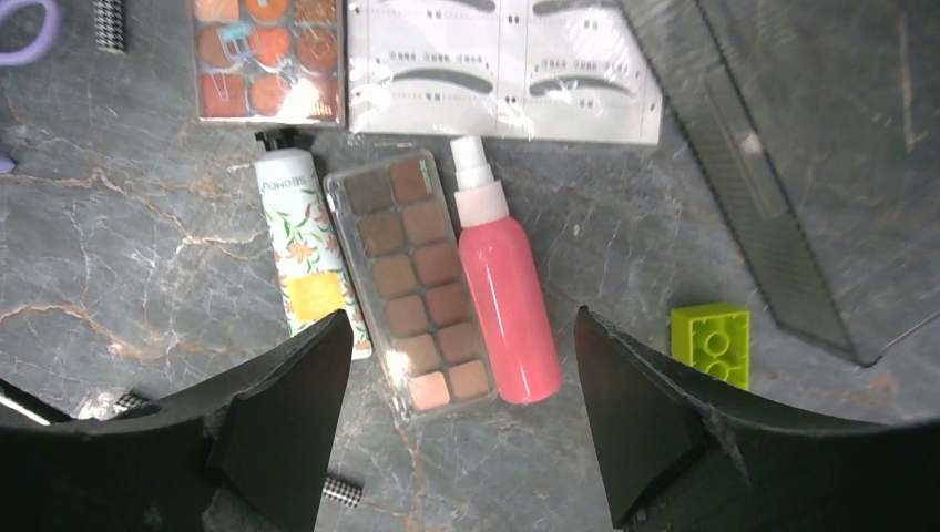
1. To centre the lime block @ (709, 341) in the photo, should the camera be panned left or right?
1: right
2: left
1
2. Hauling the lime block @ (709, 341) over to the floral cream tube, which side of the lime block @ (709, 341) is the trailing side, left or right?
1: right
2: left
1
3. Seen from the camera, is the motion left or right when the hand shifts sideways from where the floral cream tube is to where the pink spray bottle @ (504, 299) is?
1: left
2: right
2
